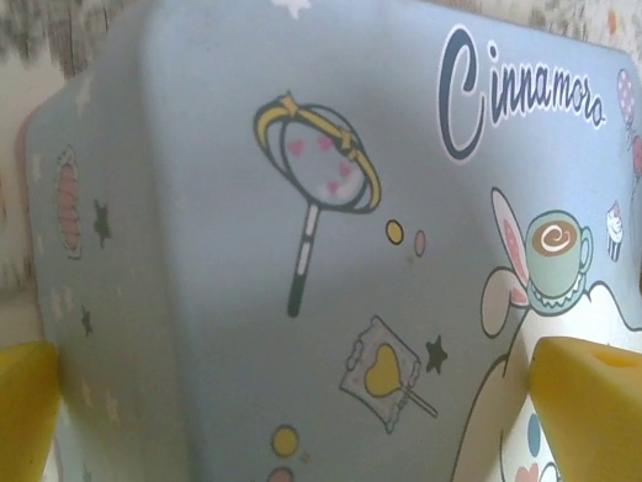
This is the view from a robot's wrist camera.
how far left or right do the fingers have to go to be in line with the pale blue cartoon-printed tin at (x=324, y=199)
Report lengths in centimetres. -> right by 0.3
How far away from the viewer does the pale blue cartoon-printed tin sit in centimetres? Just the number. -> 6.3
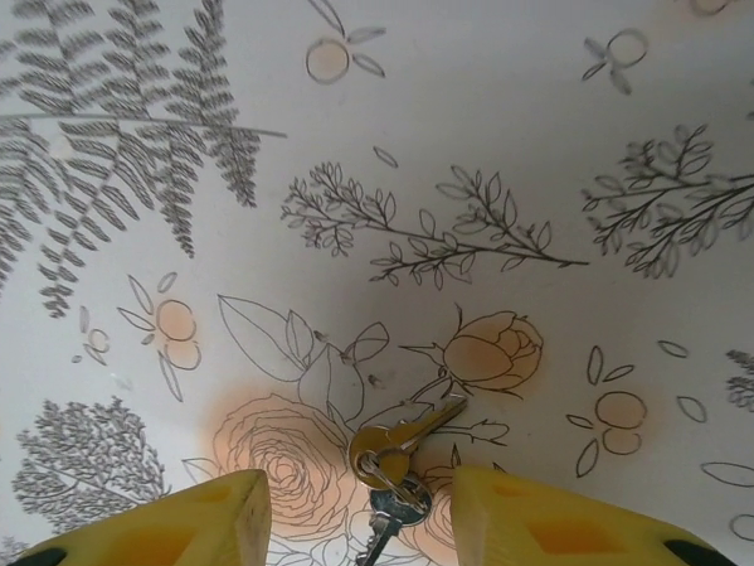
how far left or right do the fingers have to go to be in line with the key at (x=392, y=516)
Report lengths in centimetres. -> right by 0.7
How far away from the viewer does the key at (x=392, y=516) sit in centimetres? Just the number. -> 11.0
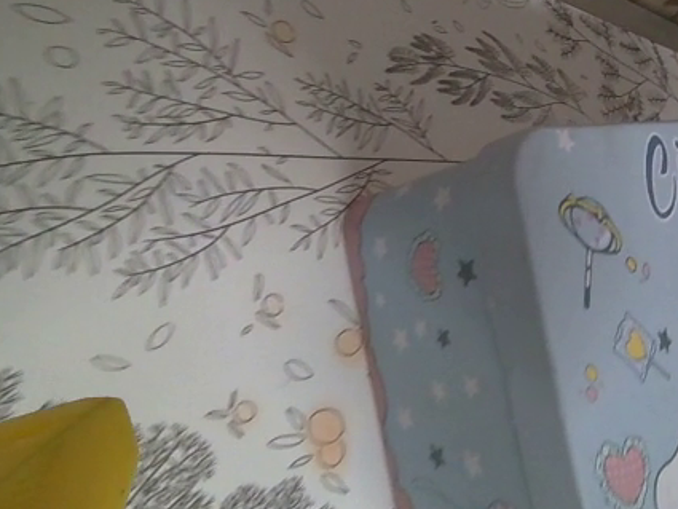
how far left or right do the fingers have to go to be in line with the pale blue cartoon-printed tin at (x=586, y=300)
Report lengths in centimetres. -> right by 3.3
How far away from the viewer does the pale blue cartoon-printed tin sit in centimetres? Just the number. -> 13.8
